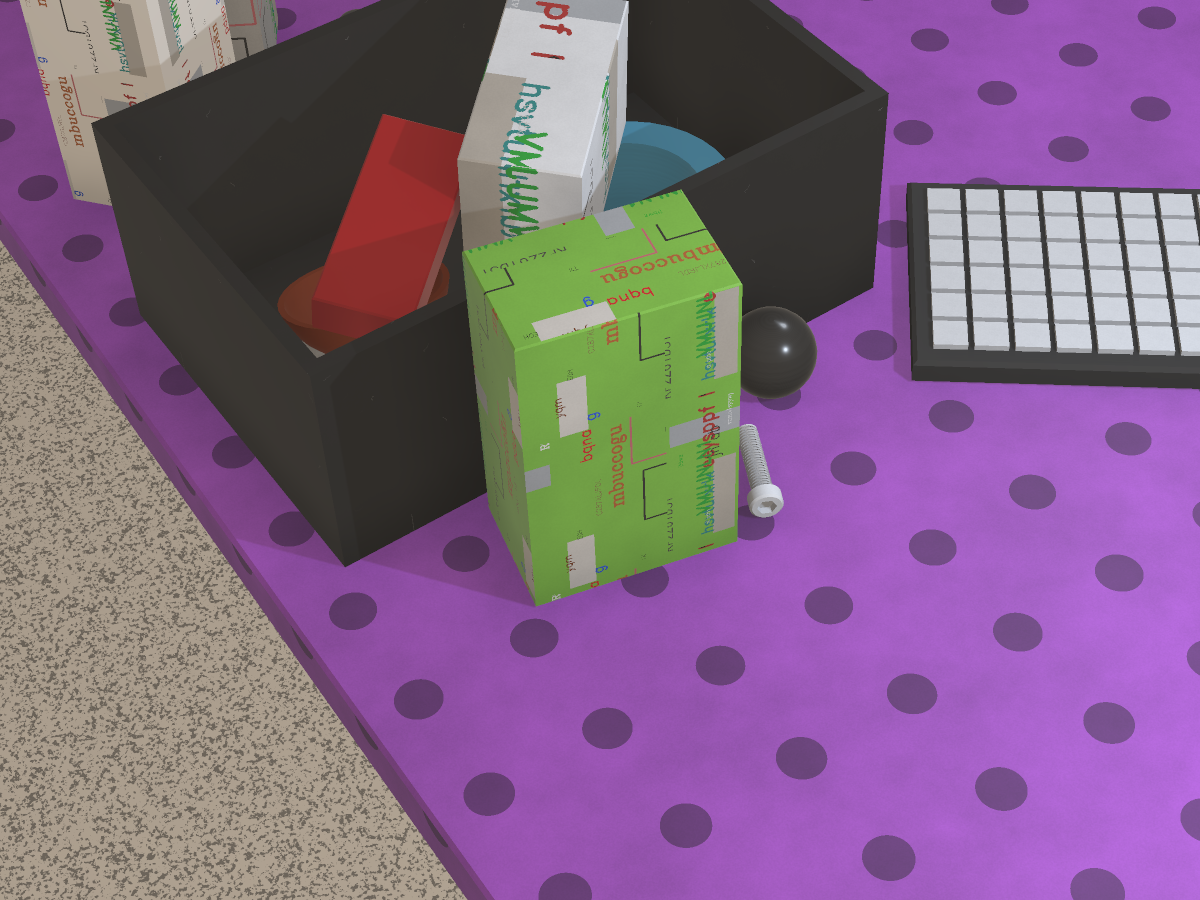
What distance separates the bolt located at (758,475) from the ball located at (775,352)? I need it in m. about 0.059m
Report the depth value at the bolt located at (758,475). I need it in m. about 0.989m
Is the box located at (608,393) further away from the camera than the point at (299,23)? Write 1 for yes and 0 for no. 0
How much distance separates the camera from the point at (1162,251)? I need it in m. about 1.076m
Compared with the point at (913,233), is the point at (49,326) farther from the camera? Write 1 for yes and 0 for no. 1
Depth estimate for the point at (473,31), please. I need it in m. about 1.095m
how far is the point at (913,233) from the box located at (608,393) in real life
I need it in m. about 0.274m
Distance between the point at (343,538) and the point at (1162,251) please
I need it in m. about 0.423m
